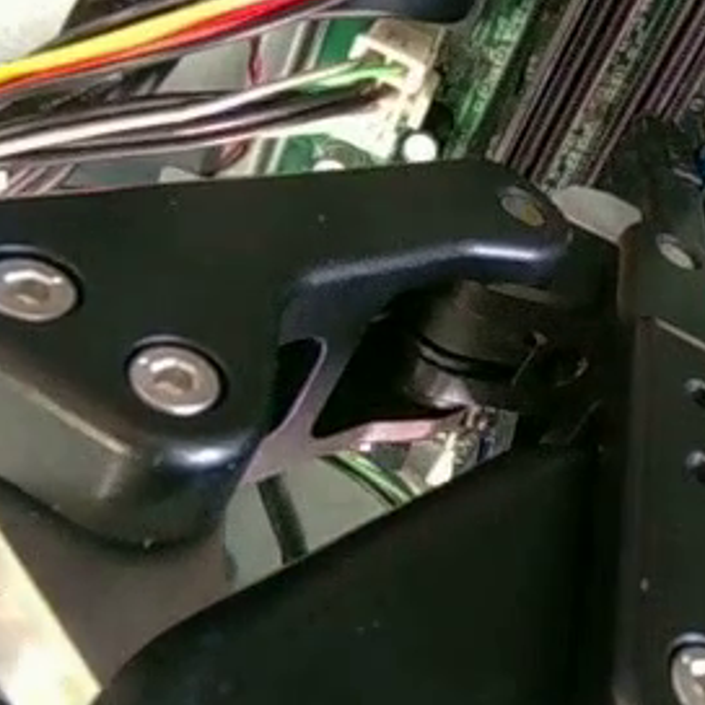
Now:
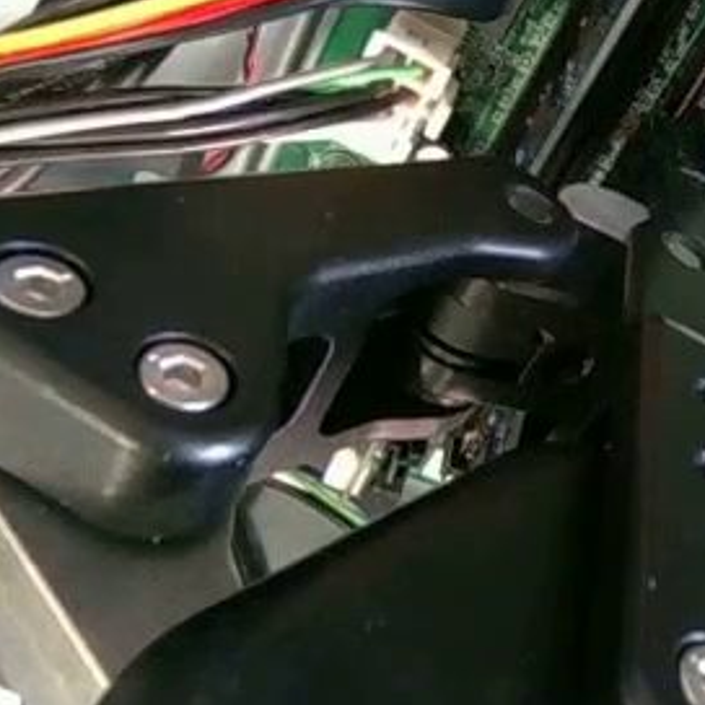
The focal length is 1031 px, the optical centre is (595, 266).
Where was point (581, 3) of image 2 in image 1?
[543, 1]
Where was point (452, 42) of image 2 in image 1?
[430, 41]
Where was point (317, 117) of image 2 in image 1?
[308, 113]
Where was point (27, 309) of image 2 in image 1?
on the gripper
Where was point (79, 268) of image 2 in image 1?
on the gripper
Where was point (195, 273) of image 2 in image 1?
on the gripper
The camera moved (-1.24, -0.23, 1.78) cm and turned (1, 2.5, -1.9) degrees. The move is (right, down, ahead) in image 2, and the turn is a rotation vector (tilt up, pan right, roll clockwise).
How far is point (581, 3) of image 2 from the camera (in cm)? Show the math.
Match in image 1: (543, 1)
Lens distortion: small
Corrected for the turn = (543, 1) rotated by (-1, -2.5, 1.9) degrees = (507, 17)
Disparity in x = 507 - 581 = -74 px
Pixels from centre = 507 - 595 = -88 px
Depth = (focal length * move right - pixels from centre * move ahead) / disparity = (1031 * (-1.24) - (-88) * 1.78) / (-74) = (-1278.44 - (-156.64)) / (-74) = -1121.8 / (-74) = 15.2 cm
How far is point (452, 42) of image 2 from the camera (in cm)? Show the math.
Match in image 1: (430, 41)
Lens distortion: small
Corrected for the turn = (430, 41) rotated by (-1, -2.5, 1.9) degrees = (392, 52)
Disparity in x = 392 - 452 = -60 px
Pixels from centre = 392 - 595 = -203 px
Depth = (focal length * move right - pixels from centre * move ahead) / disparity = (1031 * (-1.24) - (-203) * 1.78) / (-60) = (-1278.44 - (-361.34)) / (-60) = -917.1 / (-60) = 15.3 cm
